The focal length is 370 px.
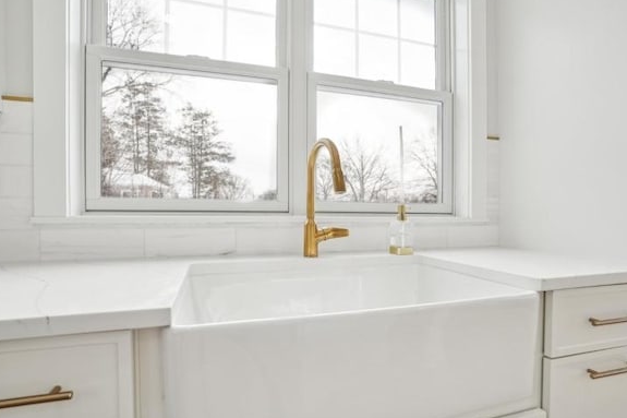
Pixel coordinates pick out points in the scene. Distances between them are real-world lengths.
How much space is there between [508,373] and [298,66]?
4.06ft

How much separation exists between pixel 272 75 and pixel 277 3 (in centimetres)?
31

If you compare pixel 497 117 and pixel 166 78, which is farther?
pixel 497 117

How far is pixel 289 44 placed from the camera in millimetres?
1477

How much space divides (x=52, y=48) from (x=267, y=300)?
1.01 metres

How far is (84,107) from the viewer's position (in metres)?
1.27

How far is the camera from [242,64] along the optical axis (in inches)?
56.0

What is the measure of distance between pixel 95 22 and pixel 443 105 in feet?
4.84

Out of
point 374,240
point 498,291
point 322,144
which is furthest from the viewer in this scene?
point 374,240

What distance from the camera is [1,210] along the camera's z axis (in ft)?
3.64

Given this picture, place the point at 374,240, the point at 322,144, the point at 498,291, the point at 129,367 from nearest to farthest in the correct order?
the point at 129,367, the point at 498,291, the point at 322,144, the point at 374,240

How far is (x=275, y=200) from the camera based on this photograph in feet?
4.84

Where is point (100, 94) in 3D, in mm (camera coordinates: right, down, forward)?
(-741, -399, 1294)

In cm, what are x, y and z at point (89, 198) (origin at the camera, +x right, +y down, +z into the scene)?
(-77, -4, 128)

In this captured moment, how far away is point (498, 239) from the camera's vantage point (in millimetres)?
1719

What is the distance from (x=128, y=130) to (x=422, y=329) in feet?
3.85

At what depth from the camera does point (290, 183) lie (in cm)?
146

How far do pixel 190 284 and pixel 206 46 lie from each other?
912 millimetres

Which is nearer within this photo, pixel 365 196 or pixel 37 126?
pixel 37 126

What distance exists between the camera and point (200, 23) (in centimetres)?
142

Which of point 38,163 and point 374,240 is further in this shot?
point 374,240

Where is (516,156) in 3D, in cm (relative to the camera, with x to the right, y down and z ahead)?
(90, -23, 163)

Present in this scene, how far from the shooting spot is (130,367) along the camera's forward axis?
623 millimetres
